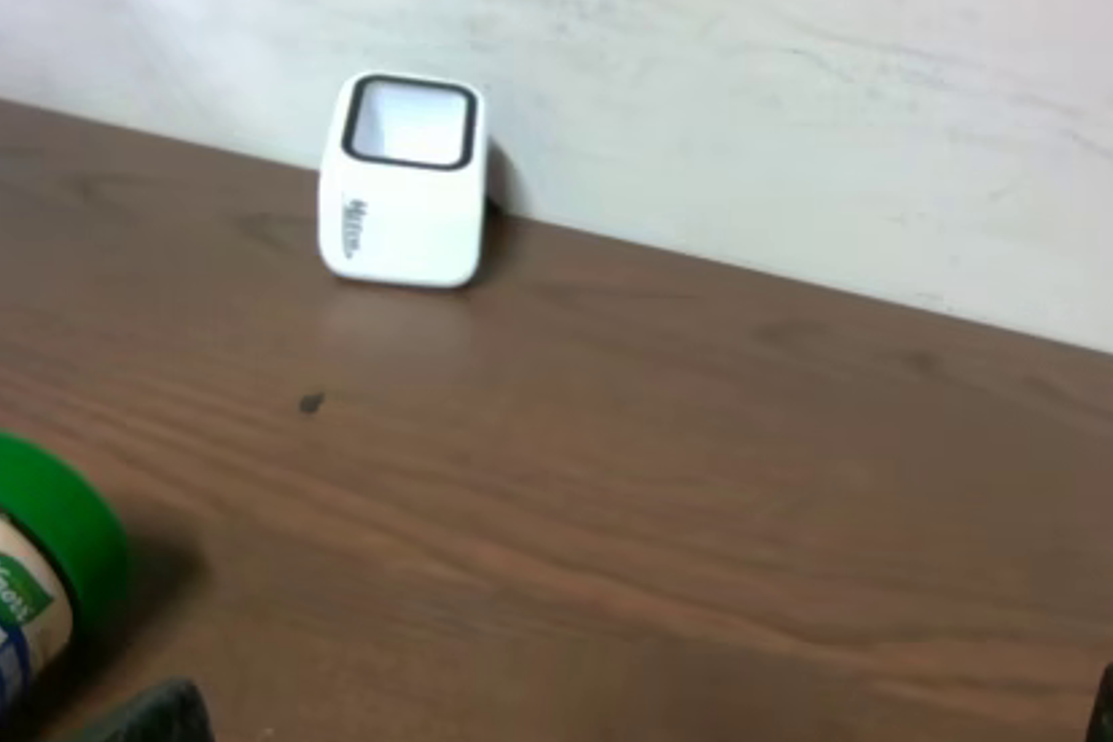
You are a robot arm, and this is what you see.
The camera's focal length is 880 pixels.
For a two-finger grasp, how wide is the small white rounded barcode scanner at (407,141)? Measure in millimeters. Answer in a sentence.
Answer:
The span of the small white rounded barcode scanner at (407,141) from edge to edge is 86 millimeters.
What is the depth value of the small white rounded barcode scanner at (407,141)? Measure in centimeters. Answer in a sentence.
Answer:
The small white rounded barcode scanner at (407,141) sits 49.4 centimeters from the camera.
